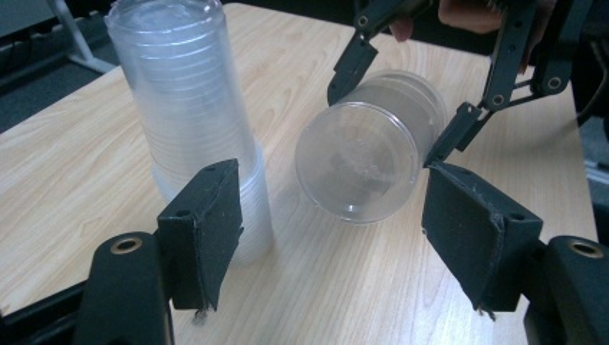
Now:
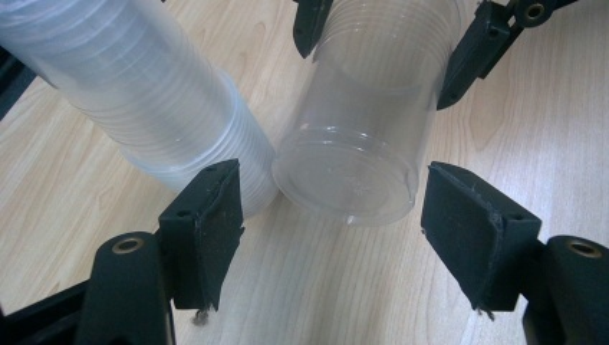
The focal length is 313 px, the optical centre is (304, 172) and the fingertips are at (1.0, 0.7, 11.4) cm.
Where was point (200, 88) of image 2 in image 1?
[239, 132]
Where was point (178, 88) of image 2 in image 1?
[224, 126]
